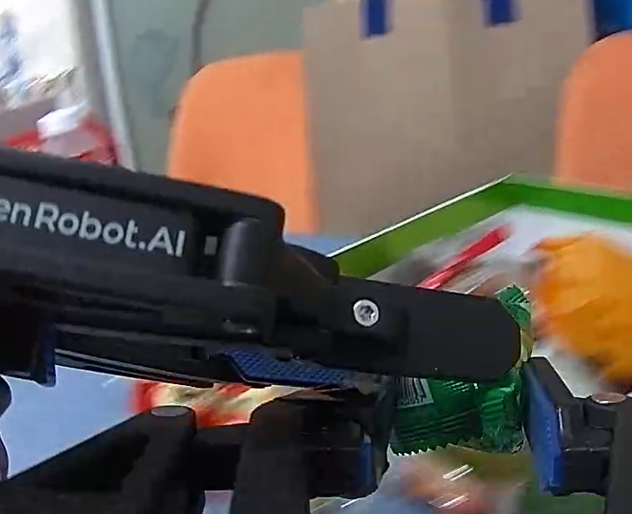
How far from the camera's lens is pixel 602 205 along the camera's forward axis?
37.9 cm

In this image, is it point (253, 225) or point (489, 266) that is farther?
point (489, 266)

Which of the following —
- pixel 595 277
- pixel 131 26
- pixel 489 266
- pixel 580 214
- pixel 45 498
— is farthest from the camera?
pixel 131 26

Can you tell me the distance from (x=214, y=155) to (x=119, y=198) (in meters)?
1.058

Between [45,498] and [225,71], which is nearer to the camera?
[45,498]

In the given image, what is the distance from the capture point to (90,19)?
59.97 inches

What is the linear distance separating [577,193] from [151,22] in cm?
127.1

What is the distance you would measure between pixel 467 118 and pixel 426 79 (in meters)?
0.078

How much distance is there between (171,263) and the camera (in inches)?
2.75

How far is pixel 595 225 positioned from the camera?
389 mm

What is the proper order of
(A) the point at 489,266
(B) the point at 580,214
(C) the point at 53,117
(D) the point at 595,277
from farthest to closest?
(C) the point at 53,117 > (B) the point at 580,214 > (A) the point at 489,266 > (D) the point at 595,277

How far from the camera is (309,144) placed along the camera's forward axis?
94.4 cm

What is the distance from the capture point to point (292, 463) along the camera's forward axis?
0.080 meters

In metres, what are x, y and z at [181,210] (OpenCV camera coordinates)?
(-0.015, -0.005, 0.070)

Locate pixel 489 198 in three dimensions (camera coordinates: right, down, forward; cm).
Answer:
(11.9, -4.0, 43.5)

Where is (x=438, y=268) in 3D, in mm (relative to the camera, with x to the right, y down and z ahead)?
(65, 6, 342)

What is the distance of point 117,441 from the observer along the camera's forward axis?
0.084 meters

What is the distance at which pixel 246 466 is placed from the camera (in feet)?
0.259

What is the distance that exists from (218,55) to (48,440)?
1131mm

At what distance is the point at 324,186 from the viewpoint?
0.953 meters

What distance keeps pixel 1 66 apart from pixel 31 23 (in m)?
0.246

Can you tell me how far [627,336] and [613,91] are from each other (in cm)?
50.6

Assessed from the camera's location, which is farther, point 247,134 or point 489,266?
point 247,134
